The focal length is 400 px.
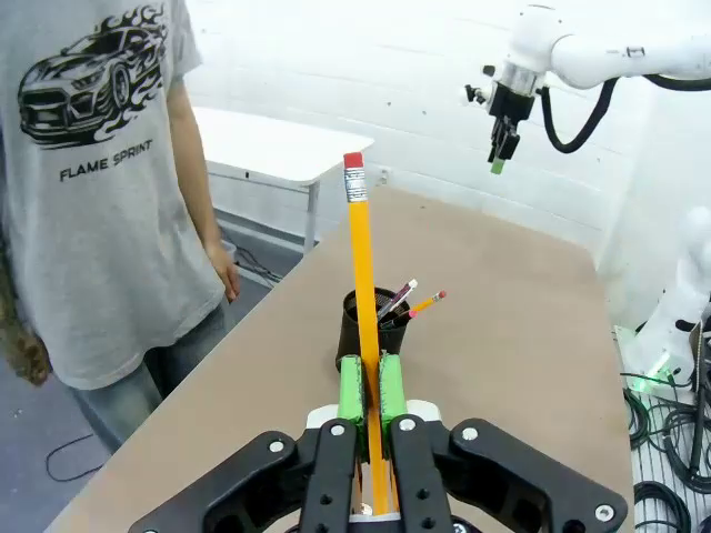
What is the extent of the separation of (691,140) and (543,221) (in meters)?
0.885

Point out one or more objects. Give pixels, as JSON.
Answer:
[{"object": "cup", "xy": [349, 332]}]

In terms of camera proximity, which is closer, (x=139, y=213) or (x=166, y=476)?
(x=166, y=476)

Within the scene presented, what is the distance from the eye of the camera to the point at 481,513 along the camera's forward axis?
14.00 inches

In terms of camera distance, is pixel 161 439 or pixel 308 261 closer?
pixel 161 439

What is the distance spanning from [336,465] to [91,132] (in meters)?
0.486

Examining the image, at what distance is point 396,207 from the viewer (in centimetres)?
95.5

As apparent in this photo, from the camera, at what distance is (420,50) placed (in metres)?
1.661

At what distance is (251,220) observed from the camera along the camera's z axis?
2.575 meters

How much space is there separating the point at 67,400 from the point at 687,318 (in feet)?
6.641

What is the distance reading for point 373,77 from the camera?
1.816 metres

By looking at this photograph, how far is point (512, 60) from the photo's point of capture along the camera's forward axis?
0.632 metres

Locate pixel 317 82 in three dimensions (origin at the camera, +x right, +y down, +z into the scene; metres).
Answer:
(-0.197, -0.985, 1.936)

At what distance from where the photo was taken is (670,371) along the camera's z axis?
0.686 meters

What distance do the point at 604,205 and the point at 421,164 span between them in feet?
3.097

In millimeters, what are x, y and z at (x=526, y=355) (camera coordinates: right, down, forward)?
(262, 129, 571)

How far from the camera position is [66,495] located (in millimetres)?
961

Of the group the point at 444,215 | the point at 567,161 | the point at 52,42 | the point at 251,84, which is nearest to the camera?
the point at 52,42
